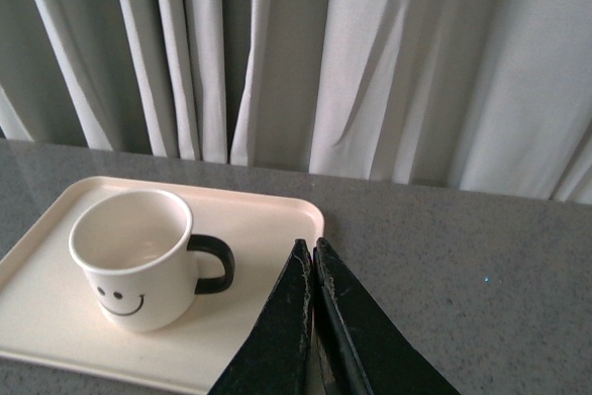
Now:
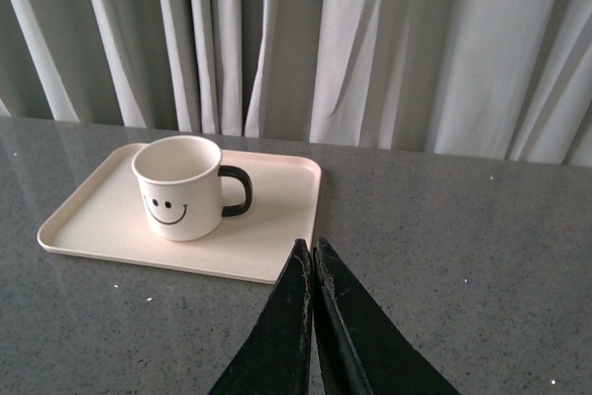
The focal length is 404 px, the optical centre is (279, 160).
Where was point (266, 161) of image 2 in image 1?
[255, 203]
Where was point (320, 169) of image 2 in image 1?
[323, 215]
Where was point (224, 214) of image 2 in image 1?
[199, 291]
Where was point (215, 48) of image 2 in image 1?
[192, 60]
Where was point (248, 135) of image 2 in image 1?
[234, 163]
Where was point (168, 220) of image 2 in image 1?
[120, 311]
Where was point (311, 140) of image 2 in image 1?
[311, 171]
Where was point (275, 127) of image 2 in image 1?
[267, 154]
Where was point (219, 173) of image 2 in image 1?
[189, 247]
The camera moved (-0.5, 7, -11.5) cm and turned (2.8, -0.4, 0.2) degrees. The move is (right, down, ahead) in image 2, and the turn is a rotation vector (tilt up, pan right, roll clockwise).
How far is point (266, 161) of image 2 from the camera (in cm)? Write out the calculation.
Match in image 1: (255, 203)
Lens distortion: small
Without the rotation = (255, 203) rotated by (-2.8, 0.4, -0.2) degrees = (258, 223)
Disparity in y = 223 - 161 = 62 px
Pixels from centre = 223 - 160 = 63 px
Depth = (focal length × move down - pixels from centre × move ahead) / disparity = (404 × 7 - 63 × (-11.5)) / 62 = (2828 - (-724.5)) / 62 = 3552.5 / 62 = 57.3 cm
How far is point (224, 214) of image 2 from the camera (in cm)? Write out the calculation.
Match in image 1: (199, 291)
Lens distortion: small
Without the rotation = (199, 291) rotated by (-2.8, 0.4, -0.2) degrees = (201, 313)
Disparity in y = 313 - 214 = 99 px
Pixels from centre = 313 - 160 = 153 px
Depth = (focal length × move down - pixels from centre × move ahead) / disparity = (404 × 7 - 153 × (-11.5)) / 99 = (2828 - (-1759.5)) / 99 = 4587.5 / 99 = 46.3 cm
